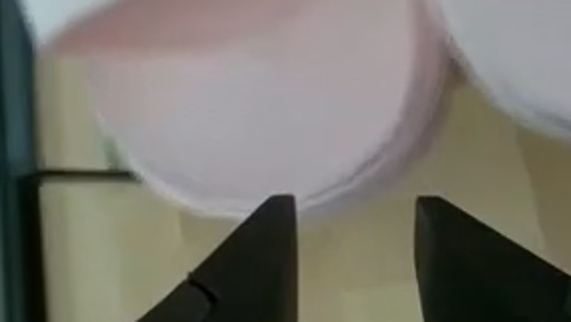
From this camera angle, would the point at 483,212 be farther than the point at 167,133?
Yes

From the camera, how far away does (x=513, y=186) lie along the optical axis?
0.912 ft

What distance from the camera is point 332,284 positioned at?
318 millimetres

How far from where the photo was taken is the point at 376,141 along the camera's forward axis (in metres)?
0.130

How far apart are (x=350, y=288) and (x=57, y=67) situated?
24.9 centimetres

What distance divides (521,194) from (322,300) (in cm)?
10.7

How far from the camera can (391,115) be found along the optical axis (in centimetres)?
12.8

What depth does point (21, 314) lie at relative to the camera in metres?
0.405

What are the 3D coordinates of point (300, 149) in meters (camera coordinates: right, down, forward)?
(0.003, -0.003, 0.137)

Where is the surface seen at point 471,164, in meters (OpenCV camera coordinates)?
(0.082, 0.001, 0.288)

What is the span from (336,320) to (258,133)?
195mm

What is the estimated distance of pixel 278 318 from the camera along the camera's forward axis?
7.6 cm

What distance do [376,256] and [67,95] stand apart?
235 millimetres

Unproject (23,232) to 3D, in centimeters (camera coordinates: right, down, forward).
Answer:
(-16.5, 4.4, 41.6)

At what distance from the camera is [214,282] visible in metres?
0.075

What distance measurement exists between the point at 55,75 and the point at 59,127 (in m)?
0.036

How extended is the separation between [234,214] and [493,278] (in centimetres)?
7.8

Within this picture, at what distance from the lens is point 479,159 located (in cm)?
28.6

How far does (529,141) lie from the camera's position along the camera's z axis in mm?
275
